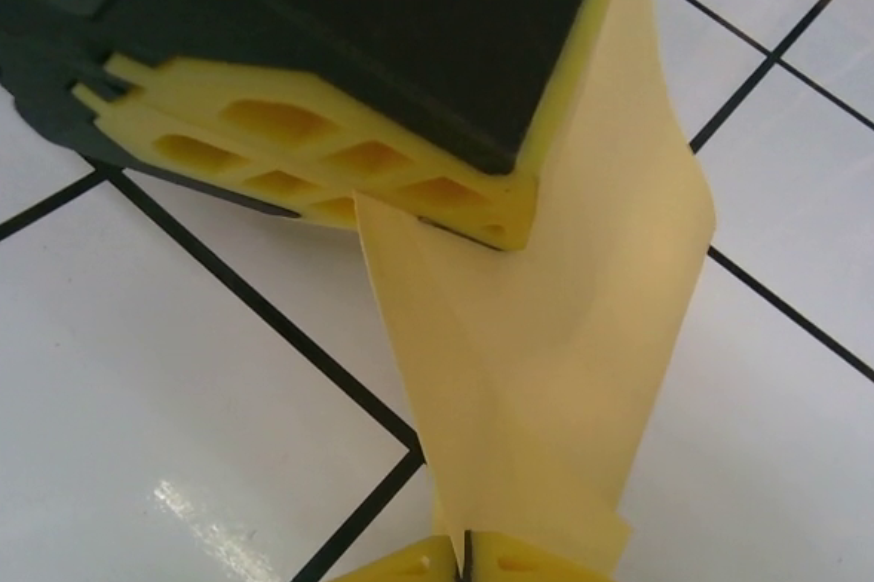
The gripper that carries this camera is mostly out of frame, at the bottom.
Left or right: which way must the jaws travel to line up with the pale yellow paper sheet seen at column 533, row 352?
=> right
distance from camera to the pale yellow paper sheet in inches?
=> 5.3
